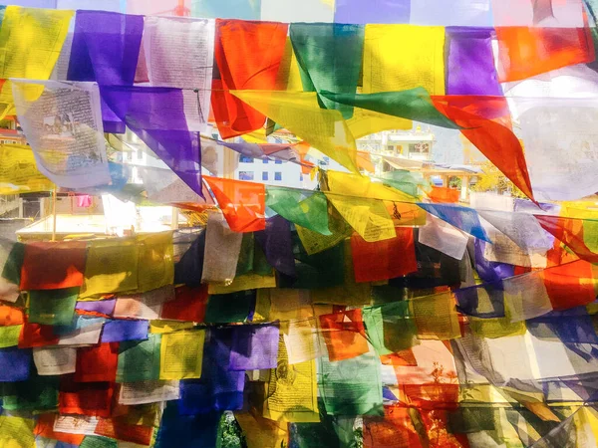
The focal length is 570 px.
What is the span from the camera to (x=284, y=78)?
99.0 inches

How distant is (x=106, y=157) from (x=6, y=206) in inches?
313

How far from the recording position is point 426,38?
7.89 ft

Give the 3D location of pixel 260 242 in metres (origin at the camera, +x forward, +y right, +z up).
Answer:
(3.01, -0.20, -0.10)

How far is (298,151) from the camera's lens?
372cm

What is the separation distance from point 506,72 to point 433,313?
1266mm

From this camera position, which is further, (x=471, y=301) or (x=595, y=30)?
(x=471, y=301)

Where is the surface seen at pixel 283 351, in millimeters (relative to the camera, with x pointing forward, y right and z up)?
(3168, -86, -714)

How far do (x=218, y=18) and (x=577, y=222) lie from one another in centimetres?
187

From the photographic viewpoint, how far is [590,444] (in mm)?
2957

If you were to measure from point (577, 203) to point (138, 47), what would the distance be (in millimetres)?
2710

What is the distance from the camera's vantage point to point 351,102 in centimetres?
217

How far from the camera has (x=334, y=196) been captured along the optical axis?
2725 millimetres

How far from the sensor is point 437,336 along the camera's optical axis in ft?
9.91

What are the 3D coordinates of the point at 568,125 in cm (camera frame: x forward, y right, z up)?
(232, 110, 40)

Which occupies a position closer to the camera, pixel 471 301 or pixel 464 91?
pixel 464 91

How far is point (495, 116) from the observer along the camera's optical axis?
2.31 m

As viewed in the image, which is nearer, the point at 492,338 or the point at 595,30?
the point at 595,30

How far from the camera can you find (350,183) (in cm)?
288

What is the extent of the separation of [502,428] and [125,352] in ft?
7.17

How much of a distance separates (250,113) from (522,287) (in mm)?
1688
